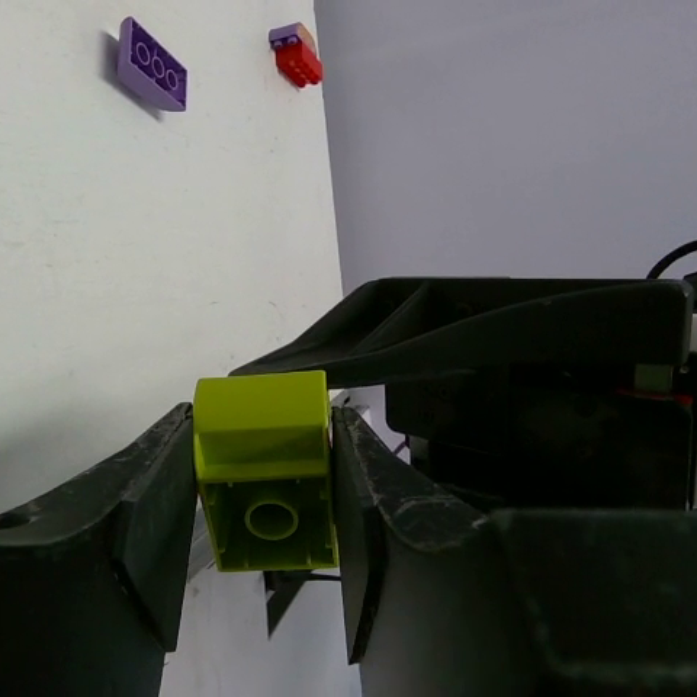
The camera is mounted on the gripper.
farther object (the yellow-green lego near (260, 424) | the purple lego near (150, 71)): the purple lego
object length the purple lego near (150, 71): 0.064 m
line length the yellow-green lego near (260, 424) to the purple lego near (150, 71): 0.328 m
